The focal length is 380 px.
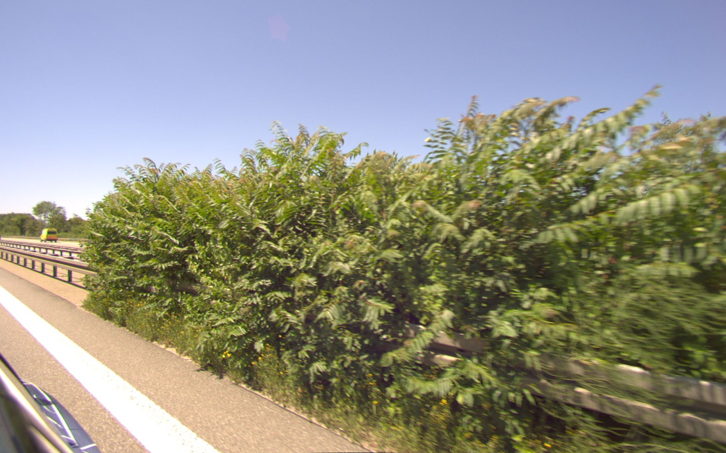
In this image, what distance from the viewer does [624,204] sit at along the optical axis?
220 cm

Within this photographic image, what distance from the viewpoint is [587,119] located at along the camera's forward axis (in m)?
2.36

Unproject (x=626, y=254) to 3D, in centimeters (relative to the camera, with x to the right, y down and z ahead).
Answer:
(151, 16, 211)

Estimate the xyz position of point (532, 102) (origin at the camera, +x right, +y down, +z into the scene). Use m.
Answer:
(1.23, -0.84, 2.64)

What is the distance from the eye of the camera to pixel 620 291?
2.14 meters

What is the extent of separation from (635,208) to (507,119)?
4.10 feet

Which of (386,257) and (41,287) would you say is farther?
(41,287)

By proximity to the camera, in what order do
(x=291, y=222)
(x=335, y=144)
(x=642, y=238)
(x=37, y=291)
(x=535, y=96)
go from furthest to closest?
(x=37, y=291), (x=291, y=222), (x=335, y=144), (x=535, y=96), (x=642, y=238)

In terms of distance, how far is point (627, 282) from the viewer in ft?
7.28

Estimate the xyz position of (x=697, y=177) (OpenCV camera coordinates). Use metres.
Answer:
(1.69, -0.23, 1.87)

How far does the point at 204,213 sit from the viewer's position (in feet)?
18.4

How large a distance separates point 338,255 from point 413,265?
90 cm

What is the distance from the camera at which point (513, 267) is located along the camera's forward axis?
2459mm

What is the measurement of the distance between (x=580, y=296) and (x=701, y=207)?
0.70 m

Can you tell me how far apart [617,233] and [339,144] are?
7.74 ft

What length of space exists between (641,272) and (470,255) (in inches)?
43.5

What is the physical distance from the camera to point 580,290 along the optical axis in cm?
215

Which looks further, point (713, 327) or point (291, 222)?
point (291, 222)

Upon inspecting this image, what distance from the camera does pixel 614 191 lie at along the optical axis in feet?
7.17

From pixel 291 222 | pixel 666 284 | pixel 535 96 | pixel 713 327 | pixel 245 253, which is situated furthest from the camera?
pixel 245 253

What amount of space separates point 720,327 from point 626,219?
0.64 m

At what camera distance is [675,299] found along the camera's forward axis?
6.65 feet

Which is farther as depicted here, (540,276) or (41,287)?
(41,287)
